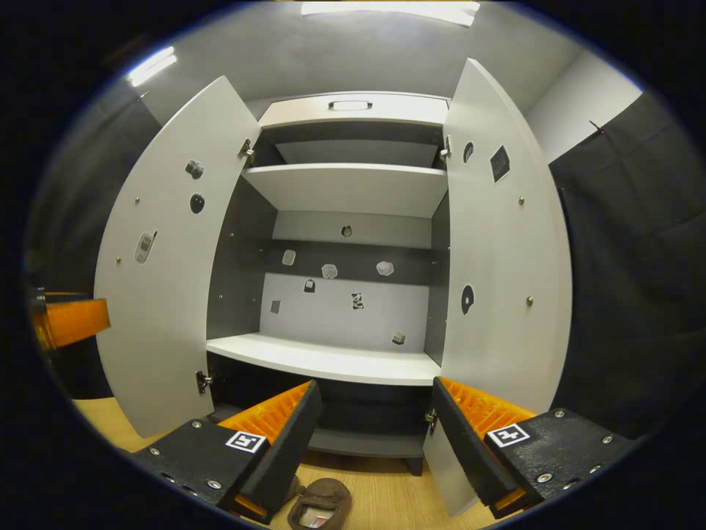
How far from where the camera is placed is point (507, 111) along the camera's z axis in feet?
0.495

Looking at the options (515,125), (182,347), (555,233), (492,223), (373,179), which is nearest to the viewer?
(555,233)

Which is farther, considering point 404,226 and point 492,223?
point 404,226

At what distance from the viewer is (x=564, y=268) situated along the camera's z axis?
10.8cm

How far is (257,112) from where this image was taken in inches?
19.23

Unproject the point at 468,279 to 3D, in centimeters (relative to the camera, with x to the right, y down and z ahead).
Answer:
(15.1, 2.1, 28.1)

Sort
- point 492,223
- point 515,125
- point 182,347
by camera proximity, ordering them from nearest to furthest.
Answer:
point 515,125 → point 492,223 → point 182,347

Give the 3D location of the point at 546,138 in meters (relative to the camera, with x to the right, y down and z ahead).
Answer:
(1.505, -1.186, 1.112)

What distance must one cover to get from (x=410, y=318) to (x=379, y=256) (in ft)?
0.695

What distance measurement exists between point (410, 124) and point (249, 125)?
380 millimetres

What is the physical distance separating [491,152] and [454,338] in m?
0.287

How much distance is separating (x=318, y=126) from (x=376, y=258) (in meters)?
0.433

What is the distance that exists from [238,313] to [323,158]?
552 mm

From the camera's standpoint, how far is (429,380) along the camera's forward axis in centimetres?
32.8

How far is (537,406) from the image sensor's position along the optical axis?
0.301ft

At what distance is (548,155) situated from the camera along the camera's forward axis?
1.136m

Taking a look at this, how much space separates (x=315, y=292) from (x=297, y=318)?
10.1 centimetres

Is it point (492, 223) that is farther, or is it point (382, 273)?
point (382, 273)

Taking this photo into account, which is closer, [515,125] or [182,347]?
[515,125]

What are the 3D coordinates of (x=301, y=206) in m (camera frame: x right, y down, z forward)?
(-0.152, -0.195, 0.663)

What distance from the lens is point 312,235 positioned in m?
0.680

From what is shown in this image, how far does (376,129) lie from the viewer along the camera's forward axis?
18.96 inches

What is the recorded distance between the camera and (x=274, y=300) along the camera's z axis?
0.660 metres
